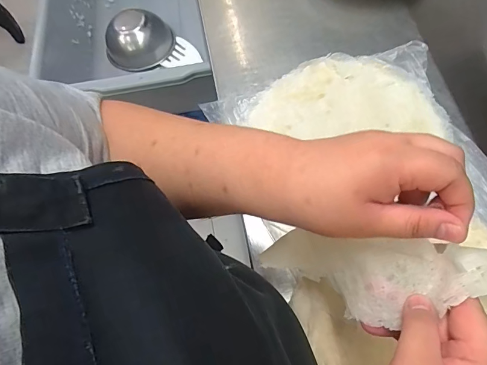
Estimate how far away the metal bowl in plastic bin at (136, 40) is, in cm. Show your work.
Edge pixels: (105, 41), (175, 41)
Physical size: about 16.8 cm
Size in the image = 175 - 105 = 70 px
Focal length: about 370 px
Depth = focal length * physical size / size in the image = 370 * 16.8 / 70 = 88.8 cm
